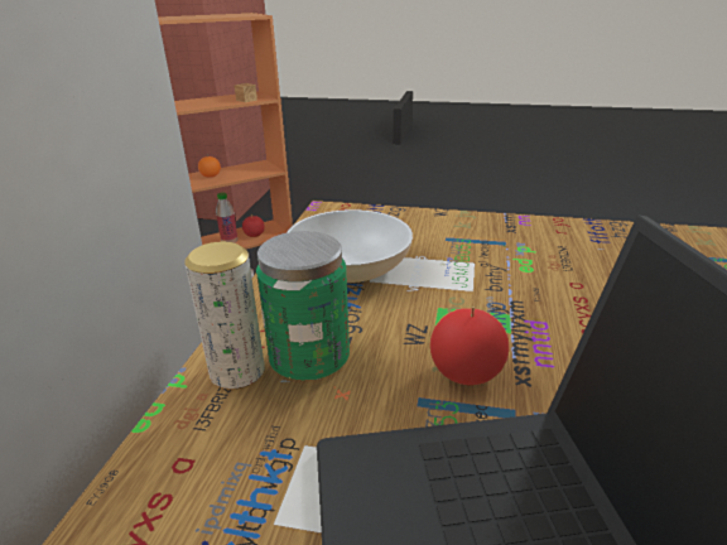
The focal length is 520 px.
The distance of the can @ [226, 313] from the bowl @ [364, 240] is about 32.6 cm.
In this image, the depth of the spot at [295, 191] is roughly 276.9 cm.
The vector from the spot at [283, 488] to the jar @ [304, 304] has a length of 15.0 cm.
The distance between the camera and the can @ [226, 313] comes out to 44.9 cm.
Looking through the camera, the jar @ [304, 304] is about 45.4 cm away.
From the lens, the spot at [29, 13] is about 59.9 cm away.
